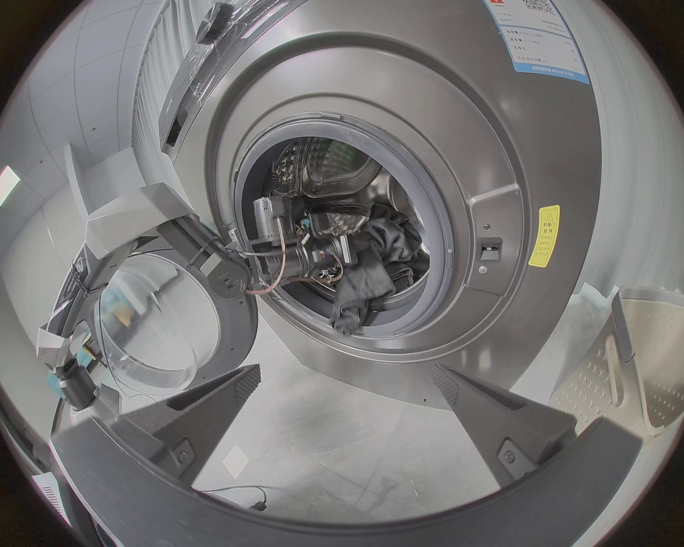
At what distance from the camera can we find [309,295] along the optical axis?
1.237ft

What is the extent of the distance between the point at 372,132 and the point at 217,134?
217 millimetres

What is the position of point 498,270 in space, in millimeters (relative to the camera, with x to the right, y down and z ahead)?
(147, -3, 141)

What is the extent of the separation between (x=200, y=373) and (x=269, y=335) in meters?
0.518

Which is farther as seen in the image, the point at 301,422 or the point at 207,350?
the point at 301,422

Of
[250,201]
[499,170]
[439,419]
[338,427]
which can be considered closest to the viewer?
[499,170]

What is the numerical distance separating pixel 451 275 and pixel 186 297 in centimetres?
43.3

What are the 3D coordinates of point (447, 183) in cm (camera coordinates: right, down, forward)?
(8.4, -7.1, 12.6)

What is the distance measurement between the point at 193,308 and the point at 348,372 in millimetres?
398

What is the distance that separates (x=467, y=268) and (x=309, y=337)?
13.97 inches

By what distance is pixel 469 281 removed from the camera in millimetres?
165

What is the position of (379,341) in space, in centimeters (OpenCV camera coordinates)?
(6.6, 11.8, 30.7)

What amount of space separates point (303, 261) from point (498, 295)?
0.236m

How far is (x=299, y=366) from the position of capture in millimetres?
653

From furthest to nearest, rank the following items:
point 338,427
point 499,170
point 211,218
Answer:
point 338,427 > point 211,218 > point 499,170

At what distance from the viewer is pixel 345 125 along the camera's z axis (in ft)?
0.425

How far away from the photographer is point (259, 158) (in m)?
0.186

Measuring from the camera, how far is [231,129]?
0.578ft

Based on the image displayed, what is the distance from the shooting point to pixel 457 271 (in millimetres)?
165

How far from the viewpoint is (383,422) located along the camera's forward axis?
40.7cm

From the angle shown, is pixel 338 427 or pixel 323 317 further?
pixel 338 427

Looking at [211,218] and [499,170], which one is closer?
[499,170]

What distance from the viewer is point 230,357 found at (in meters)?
0.373
